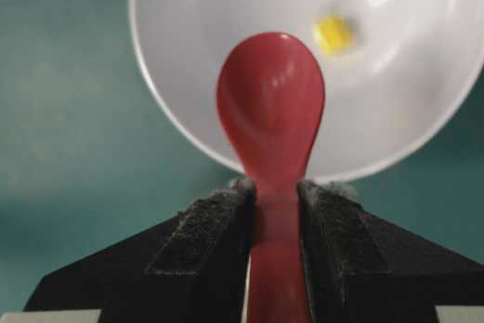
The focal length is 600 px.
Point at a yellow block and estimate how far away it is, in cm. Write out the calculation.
Position in the image: (332, 33)
Opposite edges: (326, 16), (342, 52)
Size in pixels = sqrt((342 - 326)^2 + (52 - 16)^2) = 39 px
Real size ≈ 1.9 cm
Depth = focal length * real size / size in pixels = 600 * 1.9 / 39 = 29.2 cm
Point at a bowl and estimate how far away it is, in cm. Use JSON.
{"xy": [429, 112], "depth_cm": 23.8}
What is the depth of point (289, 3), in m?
0.28
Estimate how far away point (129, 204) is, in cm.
35.4
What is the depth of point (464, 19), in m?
0.23
